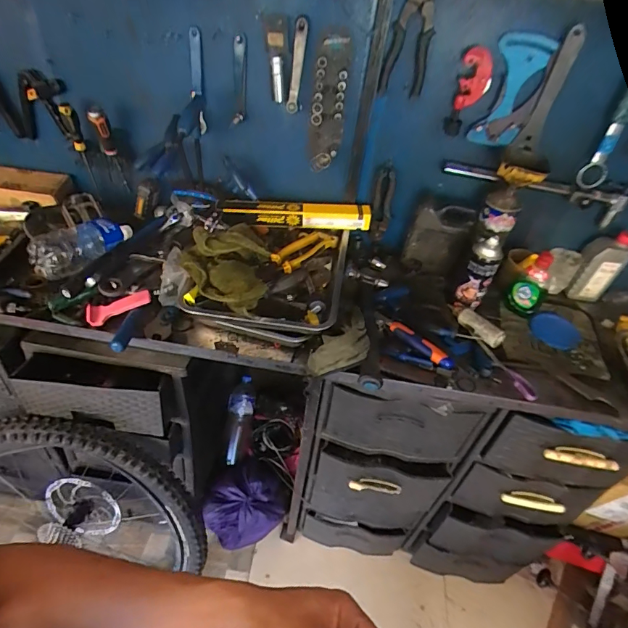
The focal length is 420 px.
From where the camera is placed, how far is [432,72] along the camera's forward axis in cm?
79.5

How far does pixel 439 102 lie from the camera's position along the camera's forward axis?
0.826 metres

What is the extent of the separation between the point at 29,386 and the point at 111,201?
0.464 meters

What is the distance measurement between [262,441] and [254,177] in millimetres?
923

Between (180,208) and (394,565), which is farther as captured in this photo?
(394,565)

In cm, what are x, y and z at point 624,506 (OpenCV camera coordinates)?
(77.8, 48.2, 106.2)

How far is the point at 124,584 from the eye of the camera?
1.189 feet

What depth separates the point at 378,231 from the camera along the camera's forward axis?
3.352 ft

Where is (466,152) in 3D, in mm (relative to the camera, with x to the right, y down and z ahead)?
(315, -333, 875)

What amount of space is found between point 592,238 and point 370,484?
29.77 inches

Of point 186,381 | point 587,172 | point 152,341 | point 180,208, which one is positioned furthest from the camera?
point 186,381

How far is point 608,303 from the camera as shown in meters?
1.016

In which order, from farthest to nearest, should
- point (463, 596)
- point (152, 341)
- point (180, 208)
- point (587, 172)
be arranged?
point (463, 596), point (180, 208), point (587, 172), point (152, 341)

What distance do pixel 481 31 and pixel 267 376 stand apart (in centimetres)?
115.7

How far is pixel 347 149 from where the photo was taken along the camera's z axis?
2.983ft

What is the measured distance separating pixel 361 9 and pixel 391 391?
0.682m

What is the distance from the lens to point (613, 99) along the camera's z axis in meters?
0.767

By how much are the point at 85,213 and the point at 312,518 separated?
1.026 metres

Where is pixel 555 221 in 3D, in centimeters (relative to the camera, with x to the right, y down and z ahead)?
(53.8, -20.6, 94.2)

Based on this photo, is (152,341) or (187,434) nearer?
(152,341)

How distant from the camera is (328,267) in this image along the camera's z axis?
949mm

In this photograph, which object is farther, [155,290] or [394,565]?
[394,565]

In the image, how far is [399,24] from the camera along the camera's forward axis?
73.5 cm
